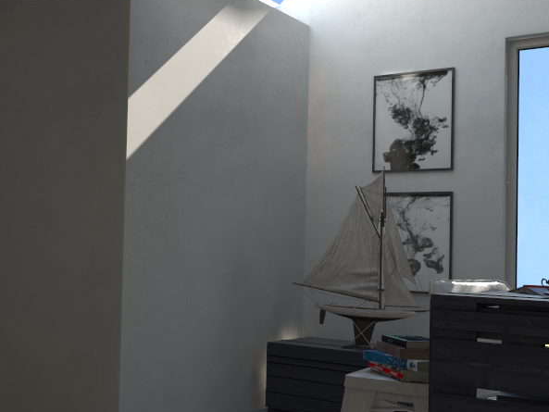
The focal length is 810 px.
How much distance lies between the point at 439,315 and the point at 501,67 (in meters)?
2.67

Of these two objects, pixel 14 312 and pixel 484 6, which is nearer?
pixel 14 312

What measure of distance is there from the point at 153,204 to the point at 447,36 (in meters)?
2.09

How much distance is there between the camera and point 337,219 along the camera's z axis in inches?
201

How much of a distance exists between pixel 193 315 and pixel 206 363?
291 mm

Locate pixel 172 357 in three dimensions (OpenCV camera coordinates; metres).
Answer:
(-0.51, 0.75, 3.96)

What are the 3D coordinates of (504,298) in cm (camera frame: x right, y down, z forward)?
(60, 25, 232)

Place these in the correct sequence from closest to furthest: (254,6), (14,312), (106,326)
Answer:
1. (106,326)
2. (14,312)
3. (254,6)

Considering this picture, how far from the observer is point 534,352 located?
2256mm

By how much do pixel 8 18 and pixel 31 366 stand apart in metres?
1.81

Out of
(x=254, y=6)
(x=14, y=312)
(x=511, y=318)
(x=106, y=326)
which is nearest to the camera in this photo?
(x=511, y=318)

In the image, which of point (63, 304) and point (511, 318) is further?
point (63, 304)

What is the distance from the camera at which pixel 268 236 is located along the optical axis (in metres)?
4.80

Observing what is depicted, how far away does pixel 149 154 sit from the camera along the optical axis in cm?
382

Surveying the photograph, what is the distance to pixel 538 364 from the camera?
2252 mm

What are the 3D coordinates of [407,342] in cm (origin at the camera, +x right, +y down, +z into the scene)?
(42, 45, 274)

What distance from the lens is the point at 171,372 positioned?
13.0 ft

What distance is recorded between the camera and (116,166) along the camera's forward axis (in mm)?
3690

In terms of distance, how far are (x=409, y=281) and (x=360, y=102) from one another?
1119 mm

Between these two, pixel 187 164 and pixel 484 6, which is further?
pixel 484 6

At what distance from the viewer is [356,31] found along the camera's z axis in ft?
16.9

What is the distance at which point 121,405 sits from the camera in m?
3.61

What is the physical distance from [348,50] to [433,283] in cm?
196
